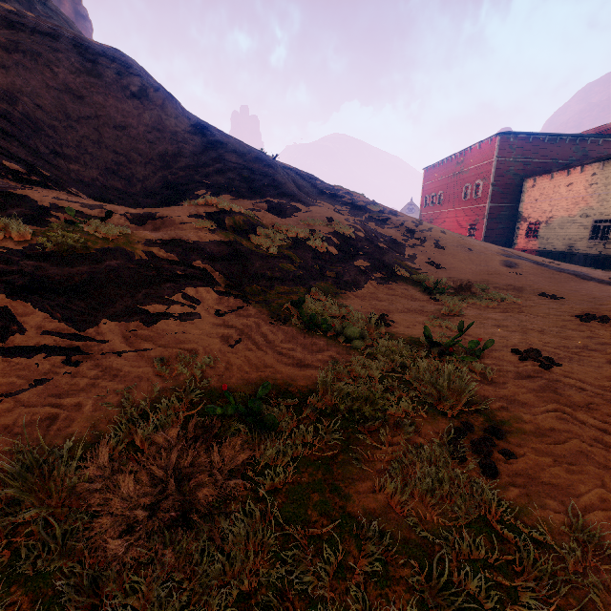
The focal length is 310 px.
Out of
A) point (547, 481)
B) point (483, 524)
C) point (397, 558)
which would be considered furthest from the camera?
point (547, 481)

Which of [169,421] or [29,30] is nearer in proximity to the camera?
[169,421]

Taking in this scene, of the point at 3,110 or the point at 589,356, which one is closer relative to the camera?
the point at 589,356

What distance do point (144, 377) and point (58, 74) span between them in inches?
546

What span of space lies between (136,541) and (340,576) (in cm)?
116

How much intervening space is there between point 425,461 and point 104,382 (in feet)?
10.4

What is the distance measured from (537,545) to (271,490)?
177 cm

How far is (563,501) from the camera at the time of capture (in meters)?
2.28

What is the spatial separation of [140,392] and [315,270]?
6224 millimetres

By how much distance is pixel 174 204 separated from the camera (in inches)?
464

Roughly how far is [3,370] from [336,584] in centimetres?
343

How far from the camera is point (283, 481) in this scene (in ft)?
7.59

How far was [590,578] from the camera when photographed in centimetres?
170

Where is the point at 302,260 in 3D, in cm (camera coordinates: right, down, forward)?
(-10, -130, 873)

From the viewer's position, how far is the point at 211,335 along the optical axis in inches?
176

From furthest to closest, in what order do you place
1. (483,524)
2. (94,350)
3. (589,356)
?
(589,356), (94,350), (483,524)

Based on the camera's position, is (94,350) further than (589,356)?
No

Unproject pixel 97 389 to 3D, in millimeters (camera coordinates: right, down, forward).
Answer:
(-2086, 839, 3068)

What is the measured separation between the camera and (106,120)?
12.0 m

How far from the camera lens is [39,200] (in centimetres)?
652

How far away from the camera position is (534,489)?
2.38 meters

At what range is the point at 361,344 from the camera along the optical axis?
515cm

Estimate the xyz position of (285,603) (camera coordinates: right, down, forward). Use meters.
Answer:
(-0.10, 1.48, 1.51)
